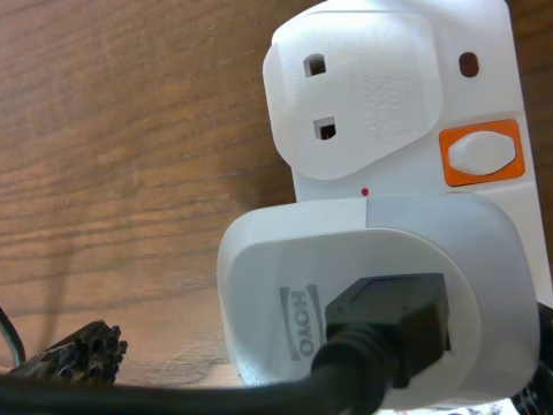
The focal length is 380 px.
(1) Distance of the orange switch located at 480,155 relative to the white adapter located at 441,248?
Solution: Straight line: 4.2 centimeters.
(2) Distance of the spot at pixel 491,37 relative to the spot at pixel 135,382?
Solution: Straight line: 19.0 centimeters.
(3) Distance of the spot at pixel 504,45 relative to the spot at pixel 285,372?
Solution: Straight line: 9.9 centimeters.
(4) Distance of the spot at pixel 265,256 relative to the spot at pixel 113,364?
Solution: Straight line: 4.9 centimeters.
